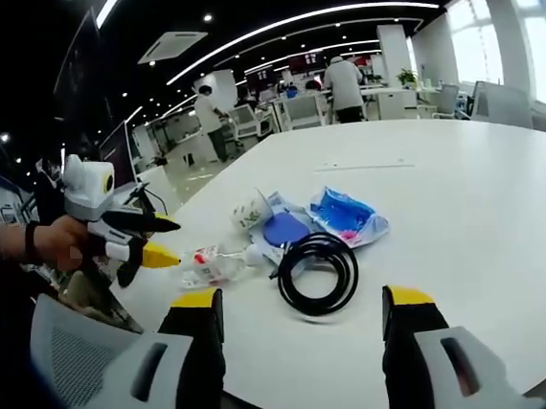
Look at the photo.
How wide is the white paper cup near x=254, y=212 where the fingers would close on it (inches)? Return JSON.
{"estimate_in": 2.1}
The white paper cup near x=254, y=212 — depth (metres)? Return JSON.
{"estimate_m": 0.384}
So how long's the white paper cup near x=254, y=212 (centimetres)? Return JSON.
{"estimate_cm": 7.9}
